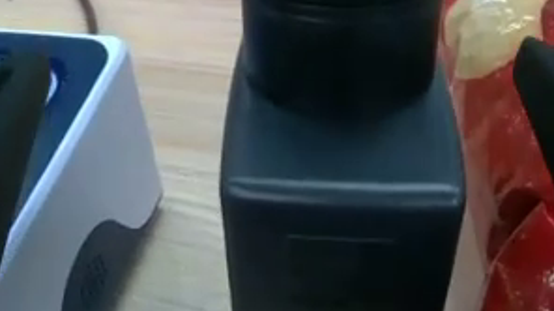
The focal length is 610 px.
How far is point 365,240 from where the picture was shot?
0.280 feet

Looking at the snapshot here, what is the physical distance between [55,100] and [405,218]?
11.3 centimetres

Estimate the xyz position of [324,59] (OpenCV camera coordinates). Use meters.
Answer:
(0.006, -0.013, 0.085)

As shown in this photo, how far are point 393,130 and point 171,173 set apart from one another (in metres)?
0.159

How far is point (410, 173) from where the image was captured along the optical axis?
0.273 ft

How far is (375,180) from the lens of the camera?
83 mm

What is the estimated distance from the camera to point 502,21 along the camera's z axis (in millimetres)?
168

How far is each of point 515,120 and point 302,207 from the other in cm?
8.7

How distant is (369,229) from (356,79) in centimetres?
2.1

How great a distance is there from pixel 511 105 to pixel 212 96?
151mm

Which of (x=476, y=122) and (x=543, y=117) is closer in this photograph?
(x=543, y=117)

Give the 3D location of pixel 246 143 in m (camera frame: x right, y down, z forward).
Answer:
(-0.005, -0.002, 0.088)

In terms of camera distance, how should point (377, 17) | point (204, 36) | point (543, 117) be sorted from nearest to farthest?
point (377, 17) → point (543, 117) → point (204, 36)

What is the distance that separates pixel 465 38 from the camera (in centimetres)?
17.4

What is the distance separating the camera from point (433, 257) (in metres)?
0.087

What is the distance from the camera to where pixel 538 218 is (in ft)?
0.454

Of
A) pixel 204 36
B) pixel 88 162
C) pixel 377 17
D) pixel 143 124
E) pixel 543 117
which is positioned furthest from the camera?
pixel 204 36

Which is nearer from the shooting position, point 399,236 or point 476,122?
point 399,236

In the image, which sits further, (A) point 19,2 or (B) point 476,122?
(A) point 19,2

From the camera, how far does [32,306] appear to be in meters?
0.141

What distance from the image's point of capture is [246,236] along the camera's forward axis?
8.7 centimetres

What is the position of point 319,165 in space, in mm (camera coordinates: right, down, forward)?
(5, 1, 85)

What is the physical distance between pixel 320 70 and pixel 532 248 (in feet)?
0.249
